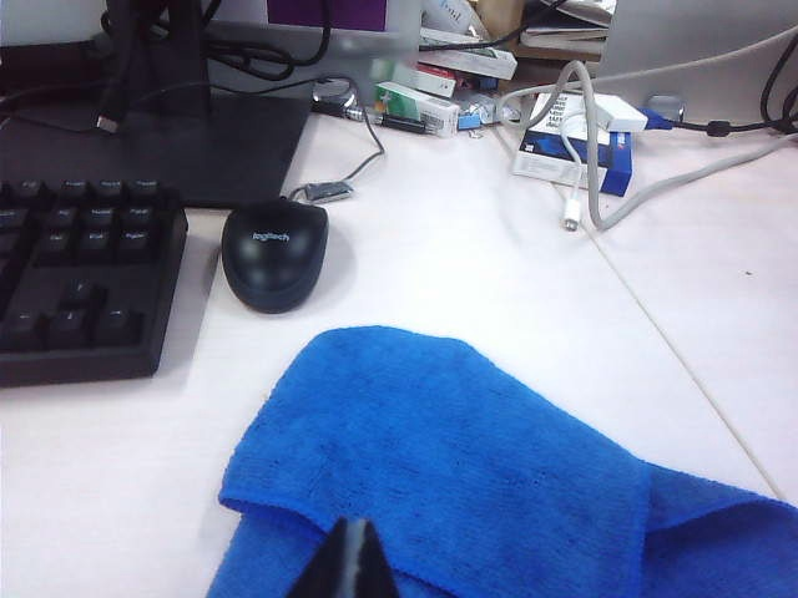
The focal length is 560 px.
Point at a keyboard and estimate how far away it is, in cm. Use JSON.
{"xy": [90, 249], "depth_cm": 29.6}
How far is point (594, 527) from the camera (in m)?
0.205
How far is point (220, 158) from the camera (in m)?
0.453
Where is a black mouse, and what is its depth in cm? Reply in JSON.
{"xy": [272, 239], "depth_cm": 32.4}
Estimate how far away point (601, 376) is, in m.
0.307
